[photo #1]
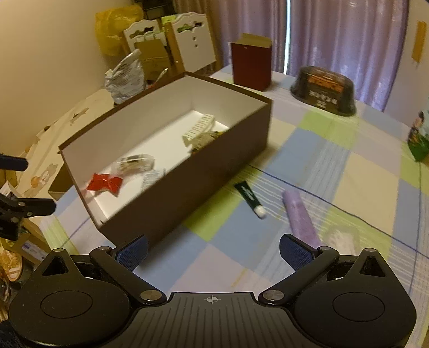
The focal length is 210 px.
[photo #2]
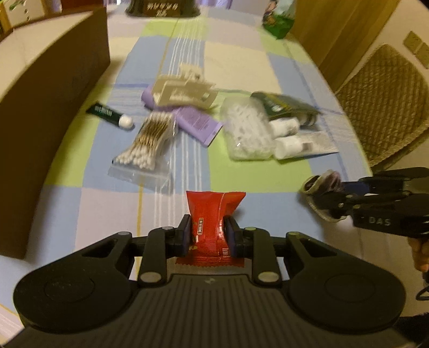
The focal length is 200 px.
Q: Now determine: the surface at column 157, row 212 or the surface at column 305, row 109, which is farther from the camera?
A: The surface at column 305, row 109.
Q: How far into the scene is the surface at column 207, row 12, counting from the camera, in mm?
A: Around 462 mm.
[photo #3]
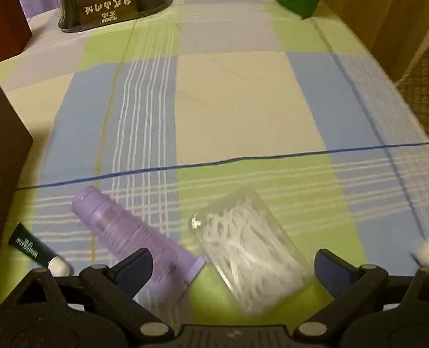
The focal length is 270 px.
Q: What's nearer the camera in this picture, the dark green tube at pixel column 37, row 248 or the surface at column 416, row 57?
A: The dark green tube at pixel column 37, row 248.
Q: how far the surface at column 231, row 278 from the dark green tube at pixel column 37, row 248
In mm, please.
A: Around 163 mm.
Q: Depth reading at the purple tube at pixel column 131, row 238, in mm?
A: Around 185 mm.
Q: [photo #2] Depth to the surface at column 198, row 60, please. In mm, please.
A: Around 326 mm.
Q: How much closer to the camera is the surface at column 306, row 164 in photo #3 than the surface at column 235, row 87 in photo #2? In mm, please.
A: 67 mm.
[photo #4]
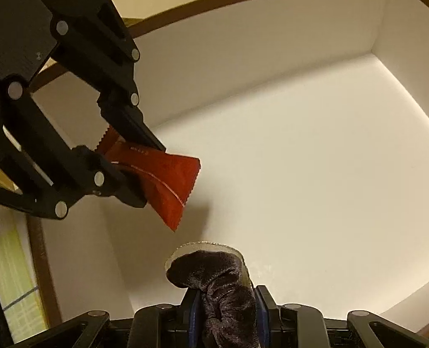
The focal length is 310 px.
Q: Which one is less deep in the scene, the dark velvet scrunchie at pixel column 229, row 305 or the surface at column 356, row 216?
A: The dark velvet scrunchie at pixel column 229, row 305.
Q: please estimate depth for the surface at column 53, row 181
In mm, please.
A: Around 129 mm.
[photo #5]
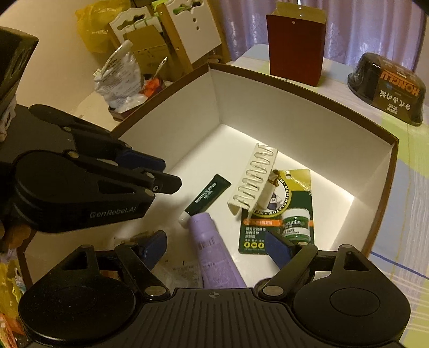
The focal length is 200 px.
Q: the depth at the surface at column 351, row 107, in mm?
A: Around 298 mm.
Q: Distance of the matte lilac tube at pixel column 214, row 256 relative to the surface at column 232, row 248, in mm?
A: Around 28 mm.
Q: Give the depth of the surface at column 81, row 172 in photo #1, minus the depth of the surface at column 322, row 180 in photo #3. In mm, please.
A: 150 mm.
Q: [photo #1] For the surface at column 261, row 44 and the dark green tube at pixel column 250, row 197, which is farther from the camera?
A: The surface at column 261, row 44.
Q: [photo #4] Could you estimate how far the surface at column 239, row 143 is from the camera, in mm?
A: Around 258 mm.
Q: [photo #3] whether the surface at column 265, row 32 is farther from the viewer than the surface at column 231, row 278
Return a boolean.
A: True
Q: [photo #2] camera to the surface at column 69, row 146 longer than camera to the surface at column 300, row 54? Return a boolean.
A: False
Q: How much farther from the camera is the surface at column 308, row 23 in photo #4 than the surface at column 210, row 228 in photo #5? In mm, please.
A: 32 mm.
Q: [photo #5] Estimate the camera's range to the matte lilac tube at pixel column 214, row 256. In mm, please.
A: Around 202 mm.
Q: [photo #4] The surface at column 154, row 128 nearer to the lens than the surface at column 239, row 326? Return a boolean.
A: False
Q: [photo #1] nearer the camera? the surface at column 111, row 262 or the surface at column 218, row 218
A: The surface at column 111, row 262.
